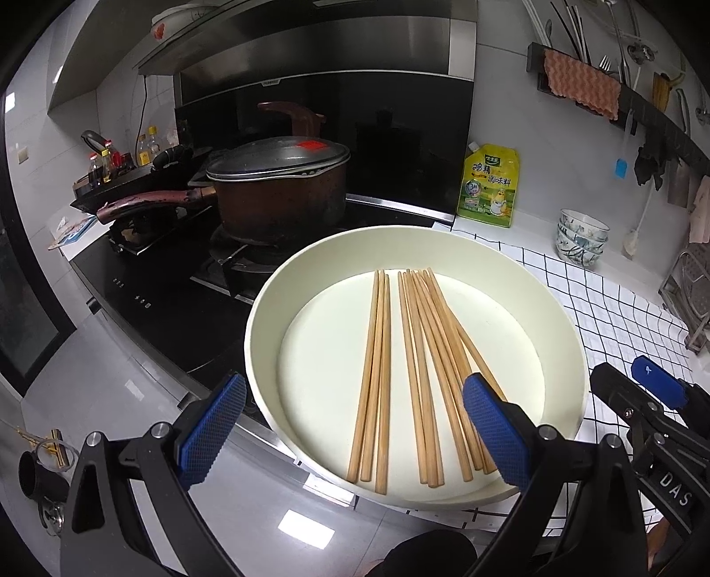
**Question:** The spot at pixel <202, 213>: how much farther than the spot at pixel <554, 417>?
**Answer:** about 15.0 in

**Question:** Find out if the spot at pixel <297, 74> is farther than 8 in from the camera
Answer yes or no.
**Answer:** yes

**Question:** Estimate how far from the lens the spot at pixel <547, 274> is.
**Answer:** about 14.9 in

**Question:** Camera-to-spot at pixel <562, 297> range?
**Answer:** about 13.5 in

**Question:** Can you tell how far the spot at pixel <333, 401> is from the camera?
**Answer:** about 8.0 in

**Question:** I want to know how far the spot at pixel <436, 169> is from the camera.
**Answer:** about 18.5 in

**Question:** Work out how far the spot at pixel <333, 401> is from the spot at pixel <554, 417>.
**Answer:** about 7.4 in

